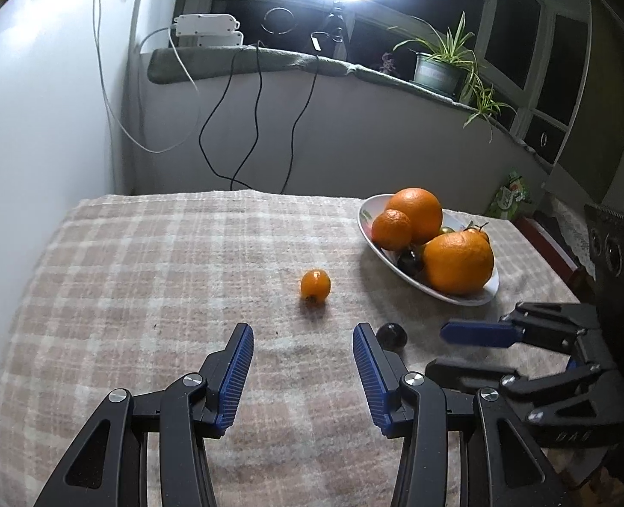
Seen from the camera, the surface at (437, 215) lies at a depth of 10.2 in.
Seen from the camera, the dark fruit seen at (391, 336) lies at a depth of 7.1 in.
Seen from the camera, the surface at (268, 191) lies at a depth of 24.6 in.
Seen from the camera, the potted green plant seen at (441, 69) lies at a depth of 21.1 in.
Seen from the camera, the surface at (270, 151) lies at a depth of 21.7 in.
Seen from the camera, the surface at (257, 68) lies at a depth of 16.5 in.
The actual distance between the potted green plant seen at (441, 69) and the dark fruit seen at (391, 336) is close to 29.2 in.
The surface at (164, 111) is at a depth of 16.8 in.
